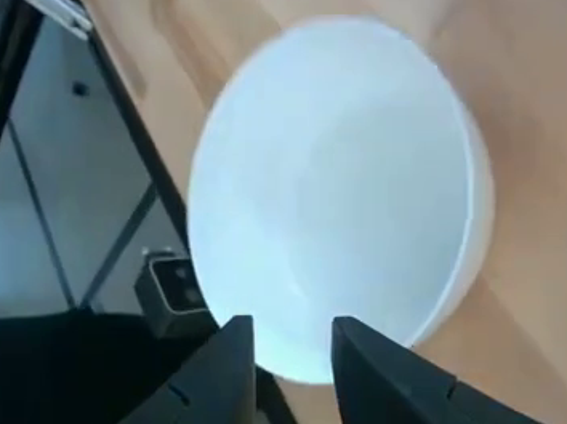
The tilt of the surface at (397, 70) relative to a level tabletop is 69 degrees.
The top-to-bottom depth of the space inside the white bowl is 6 centimetres.
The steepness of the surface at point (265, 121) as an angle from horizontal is 67 degrees.
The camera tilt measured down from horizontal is 46 degrees.
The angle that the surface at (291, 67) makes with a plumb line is 26 degrees.
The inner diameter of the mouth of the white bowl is 15 centimetres.
